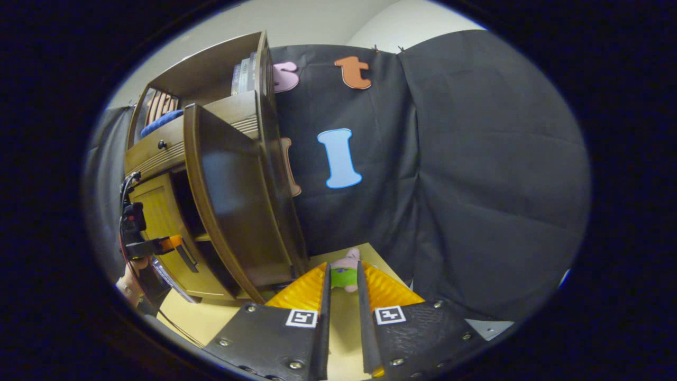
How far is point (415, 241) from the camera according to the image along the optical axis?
3.114 feet

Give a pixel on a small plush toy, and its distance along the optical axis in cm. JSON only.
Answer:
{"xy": [345, 271], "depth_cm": 50.4}

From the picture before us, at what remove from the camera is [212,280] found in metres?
0.343

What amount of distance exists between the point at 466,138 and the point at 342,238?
2.608 feet

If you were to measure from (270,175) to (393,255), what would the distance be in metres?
0.879

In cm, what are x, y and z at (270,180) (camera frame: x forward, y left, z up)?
(33.8, 14.5, 3.4)

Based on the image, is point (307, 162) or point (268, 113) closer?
point (268, 113)

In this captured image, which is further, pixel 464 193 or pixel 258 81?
pixel 464 193

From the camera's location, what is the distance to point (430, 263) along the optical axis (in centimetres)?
88.6

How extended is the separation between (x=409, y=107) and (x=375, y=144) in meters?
0.362

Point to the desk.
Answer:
(201,317)

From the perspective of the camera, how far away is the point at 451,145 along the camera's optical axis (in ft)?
2.097

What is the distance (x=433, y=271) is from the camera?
861mm

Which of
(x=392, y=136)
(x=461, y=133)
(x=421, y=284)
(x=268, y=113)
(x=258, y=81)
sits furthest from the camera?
(x=421, y=284)

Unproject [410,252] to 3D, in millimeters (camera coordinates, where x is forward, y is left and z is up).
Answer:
(954, -450, -412)

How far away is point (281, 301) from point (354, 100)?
882 mm

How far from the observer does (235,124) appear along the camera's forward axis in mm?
282

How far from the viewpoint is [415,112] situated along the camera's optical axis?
78.2 centimetres

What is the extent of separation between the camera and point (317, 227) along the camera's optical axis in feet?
2.467
